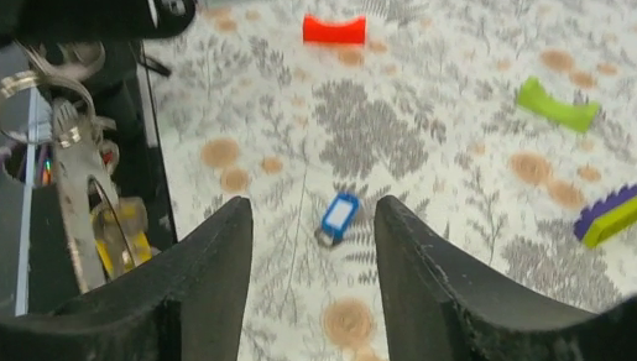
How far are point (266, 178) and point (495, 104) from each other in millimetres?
260

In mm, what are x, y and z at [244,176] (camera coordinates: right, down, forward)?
(-71, -5, 514)

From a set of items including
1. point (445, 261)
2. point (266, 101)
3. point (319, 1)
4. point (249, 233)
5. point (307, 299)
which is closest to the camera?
point (445, 261)

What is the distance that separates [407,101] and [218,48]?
24.0 cm

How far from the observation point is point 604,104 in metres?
0.570

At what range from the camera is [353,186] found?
504mm

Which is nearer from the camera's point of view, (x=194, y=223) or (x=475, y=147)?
(x=194, y=223)

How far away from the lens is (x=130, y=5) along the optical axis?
134mm

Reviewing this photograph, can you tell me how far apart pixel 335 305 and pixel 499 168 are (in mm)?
212

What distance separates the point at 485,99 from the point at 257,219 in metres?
0.281

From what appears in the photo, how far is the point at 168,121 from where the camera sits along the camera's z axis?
0.563 metres

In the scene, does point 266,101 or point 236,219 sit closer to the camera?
point 236,219

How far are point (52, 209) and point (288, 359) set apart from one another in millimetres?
258

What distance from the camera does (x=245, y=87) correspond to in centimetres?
59.6

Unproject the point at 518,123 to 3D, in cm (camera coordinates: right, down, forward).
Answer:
(20.8, -6.0, 55.3)

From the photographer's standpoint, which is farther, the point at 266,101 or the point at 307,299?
the point at 266,101

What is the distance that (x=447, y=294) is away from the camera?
0.082m

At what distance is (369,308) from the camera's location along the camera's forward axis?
1.403 feet

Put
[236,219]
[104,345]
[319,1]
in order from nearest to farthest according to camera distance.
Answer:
[104,345] → [236,219] → [319,1]

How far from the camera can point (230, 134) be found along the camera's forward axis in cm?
54.9

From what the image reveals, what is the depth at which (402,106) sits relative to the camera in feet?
1.871

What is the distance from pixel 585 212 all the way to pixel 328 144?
0.240 meters

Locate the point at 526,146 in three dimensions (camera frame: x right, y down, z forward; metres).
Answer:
(0.207, -0.034, 0.533)
